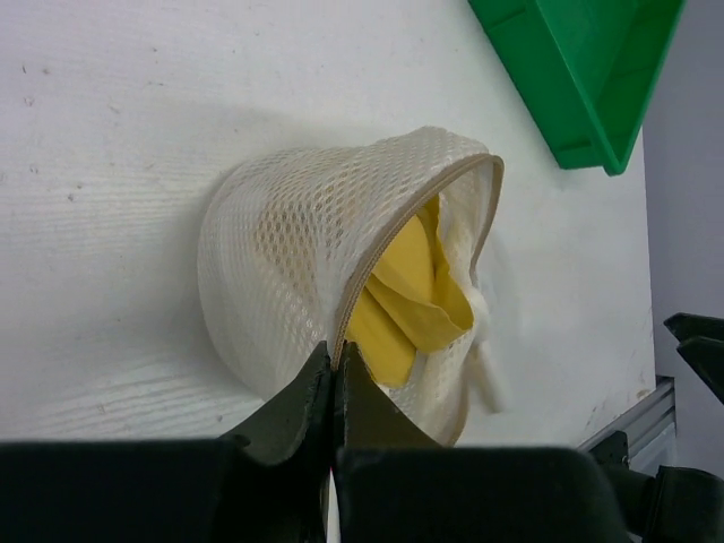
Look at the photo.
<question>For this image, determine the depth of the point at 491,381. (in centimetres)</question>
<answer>40.4cm</answer>
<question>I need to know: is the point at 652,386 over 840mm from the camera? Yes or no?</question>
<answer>no</answer>
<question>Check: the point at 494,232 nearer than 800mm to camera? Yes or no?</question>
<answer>yes</answer>
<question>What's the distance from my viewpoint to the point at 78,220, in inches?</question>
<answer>8.2in</answer>
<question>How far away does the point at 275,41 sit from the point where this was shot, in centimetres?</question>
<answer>27.5cm</answer>
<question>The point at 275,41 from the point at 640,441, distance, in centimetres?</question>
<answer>68.3cm</answer>
